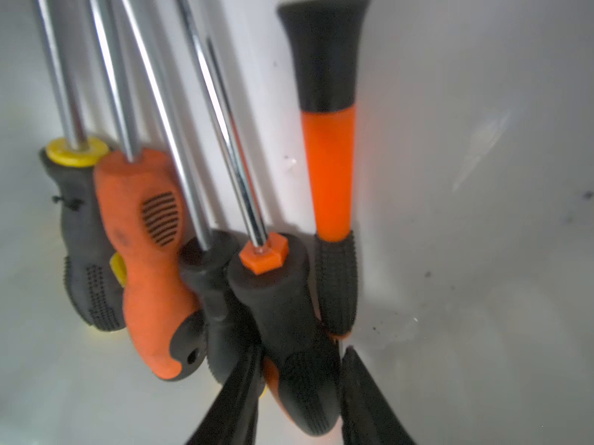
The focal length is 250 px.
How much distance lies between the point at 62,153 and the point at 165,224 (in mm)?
32

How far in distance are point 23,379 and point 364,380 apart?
121 mm

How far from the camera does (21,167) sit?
80 millimetres

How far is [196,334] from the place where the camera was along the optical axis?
0.326ft

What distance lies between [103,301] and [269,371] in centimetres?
6.8

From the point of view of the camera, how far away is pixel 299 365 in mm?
86

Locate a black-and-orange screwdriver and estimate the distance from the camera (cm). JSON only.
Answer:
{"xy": [289, 307], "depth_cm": 7.9}

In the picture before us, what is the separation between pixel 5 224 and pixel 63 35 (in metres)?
0.064

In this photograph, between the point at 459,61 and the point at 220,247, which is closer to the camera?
the point at 459,61

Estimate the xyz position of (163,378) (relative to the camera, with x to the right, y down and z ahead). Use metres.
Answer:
(-0.055, 0.060, 0.104)

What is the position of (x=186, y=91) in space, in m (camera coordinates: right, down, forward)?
(-0.030, -0.033, 0.067)

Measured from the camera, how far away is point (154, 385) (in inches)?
4.51

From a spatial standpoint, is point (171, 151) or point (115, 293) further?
point (115, 293)

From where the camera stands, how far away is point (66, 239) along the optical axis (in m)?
0.084

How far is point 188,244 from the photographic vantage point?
0.087 m

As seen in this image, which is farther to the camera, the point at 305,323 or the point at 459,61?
the point at 305,323

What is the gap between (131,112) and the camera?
6.7cm

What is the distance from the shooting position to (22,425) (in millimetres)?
88
